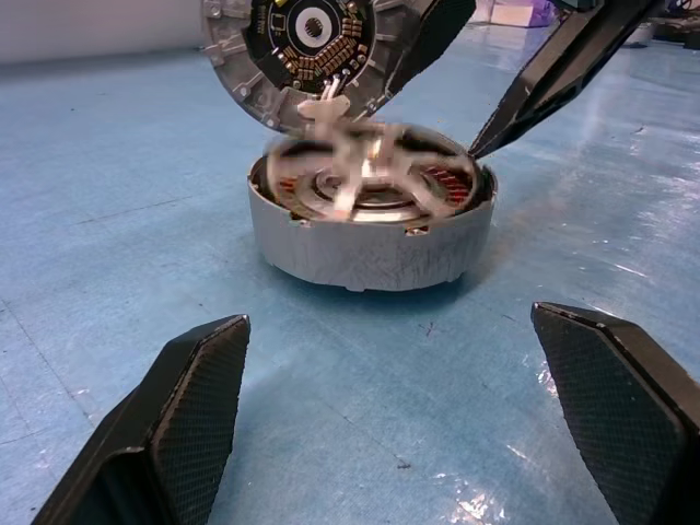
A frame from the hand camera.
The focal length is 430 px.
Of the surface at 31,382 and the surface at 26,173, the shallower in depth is the surface at 31,382.
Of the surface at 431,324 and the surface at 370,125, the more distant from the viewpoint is the surface at 370,125.
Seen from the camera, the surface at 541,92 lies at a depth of 156 mm.
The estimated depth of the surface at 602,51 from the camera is 141 mm.
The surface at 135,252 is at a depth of 161 mm.
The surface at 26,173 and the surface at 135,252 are 98 mm apart.
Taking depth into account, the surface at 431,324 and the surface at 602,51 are 107 mm apart.
